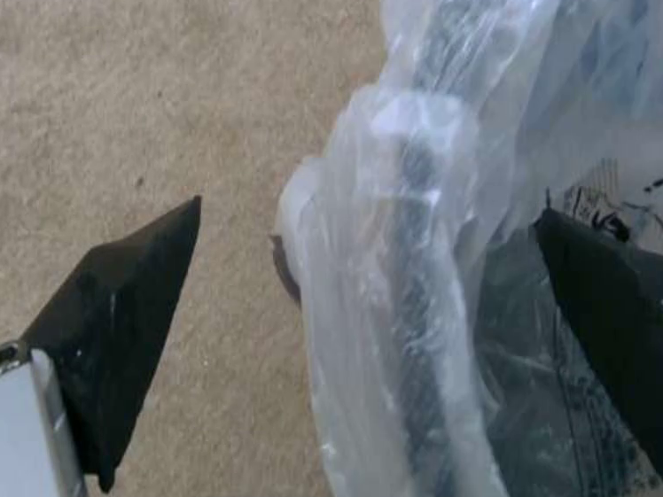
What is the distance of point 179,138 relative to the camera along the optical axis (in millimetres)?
360

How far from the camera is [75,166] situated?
35.7 centimetres

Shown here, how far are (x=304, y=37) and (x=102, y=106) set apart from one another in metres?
0.178

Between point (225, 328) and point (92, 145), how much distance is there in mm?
162

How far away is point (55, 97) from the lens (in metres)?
0.364

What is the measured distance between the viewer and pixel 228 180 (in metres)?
0.357

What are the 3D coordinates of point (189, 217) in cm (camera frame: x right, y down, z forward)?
(-3.7, -0.6, 11.2)

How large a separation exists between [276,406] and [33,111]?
10.92 inches

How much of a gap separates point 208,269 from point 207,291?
1.3cm

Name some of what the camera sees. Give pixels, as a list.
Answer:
- trash bin (417, 327)

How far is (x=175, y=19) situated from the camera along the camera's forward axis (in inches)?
14.71

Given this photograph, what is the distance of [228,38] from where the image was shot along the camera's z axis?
1.221 ft

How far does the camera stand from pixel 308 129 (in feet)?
1.196

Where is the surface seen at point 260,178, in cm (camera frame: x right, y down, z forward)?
(-5.9, -4.4, 35.8)

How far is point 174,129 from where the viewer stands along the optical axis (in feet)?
1.184
